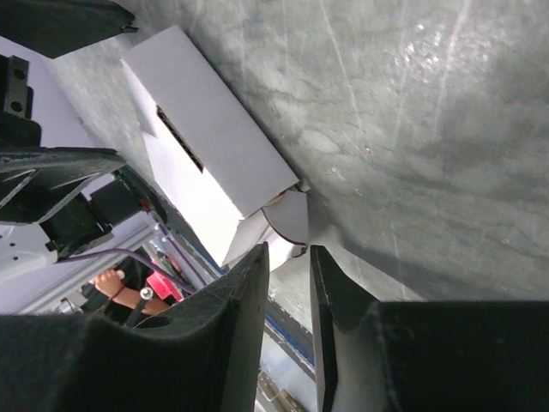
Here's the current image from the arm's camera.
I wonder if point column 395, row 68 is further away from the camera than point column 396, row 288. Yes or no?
no
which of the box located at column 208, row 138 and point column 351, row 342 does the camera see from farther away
the box located at column 208, row 138
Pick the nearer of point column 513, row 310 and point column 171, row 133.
point column 513, row 310
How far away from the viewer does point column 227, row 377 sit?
about 0.066 m
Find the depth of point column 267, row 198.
about 0.140 m
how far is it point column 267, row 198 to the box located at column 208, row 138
about 0.032 m
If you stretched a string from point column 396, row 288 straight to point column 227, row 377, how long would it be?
about 0.089 m
